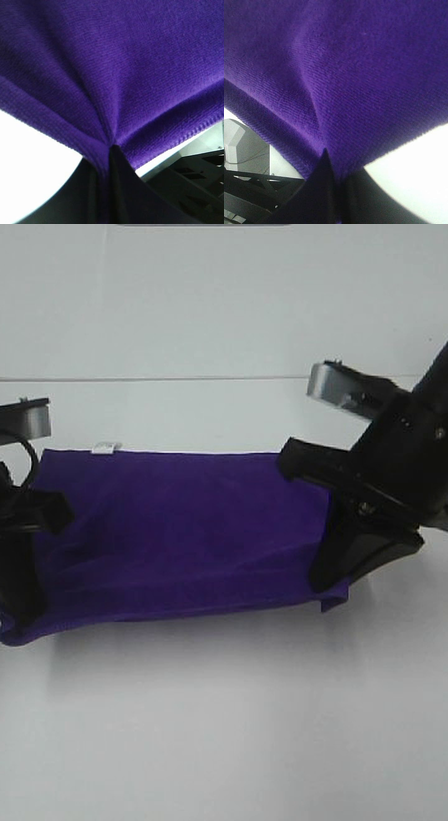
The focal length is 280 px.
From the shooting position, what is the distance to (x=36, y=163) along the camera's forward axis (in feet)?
0.724

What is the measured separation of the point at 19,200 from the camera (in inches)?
8.99

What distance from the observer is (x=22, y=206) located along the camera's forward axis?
0.232 meters

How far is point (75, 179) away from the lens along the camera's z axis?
91 millimetres

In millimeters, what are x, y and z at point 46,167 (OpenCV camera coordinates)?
(-53, 44, 227)

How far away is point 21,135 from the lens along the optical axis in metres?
0.204

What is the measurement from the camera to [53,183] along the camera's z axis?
23.7 cm

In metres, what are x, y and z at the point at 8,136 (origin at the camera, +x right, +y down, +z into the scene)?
(-0.073, 0.017, 0.199)

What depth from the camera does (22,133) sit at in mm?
203

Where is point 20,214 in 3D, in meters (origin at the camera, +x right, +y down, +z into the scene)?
(-0.076, 0.085, 0.234)

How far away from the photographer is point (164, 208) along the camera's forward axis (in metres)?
0.073

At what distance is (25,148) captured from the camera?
21.1cm
